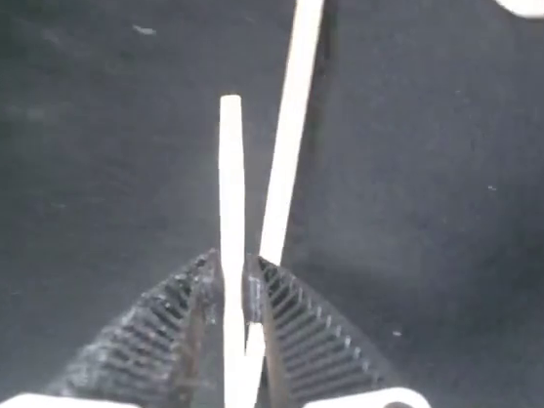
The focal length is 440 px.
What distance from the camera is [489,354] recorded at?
164 millimetres

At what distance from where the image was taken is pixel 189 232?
6.09 inches

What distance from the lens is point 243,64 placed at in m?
0.149

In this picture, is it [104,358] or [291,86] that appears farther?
[291,86]

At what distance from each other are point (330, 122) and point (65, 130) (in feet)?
0.296

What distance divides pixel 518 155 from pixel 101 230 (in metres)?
0.147

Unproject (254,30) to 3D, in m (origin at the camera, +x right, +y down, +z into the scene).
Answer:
(-0.006, -0.057, 0.148)

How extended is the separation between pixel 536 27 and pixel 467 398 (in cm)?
13.2

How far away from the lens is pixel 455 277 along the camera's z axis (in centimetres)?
16.1

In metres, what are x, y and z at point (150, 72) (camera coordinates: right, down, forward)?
(-0.041, -0.044, 0.148)

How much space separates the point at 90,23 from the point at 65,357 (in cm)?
11.7

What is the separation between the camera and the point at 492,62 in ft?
0.500

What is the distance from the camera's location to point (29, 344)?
6.19 inches

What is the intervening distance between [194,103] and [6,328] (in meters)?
0.105

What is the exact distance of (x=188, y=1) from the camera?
14.6 cm

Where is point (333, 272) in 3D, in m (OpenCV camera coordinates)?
(0.022, 0.025, 0.159)

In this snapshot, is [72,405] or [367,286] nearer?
[72,405]

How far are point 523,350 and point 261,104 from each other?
13.0cm

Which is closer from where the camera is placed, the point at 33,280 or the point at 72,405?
the point at 72,405

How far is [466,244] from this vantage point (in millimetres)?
159

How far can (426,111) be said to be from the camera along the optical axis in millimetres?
153
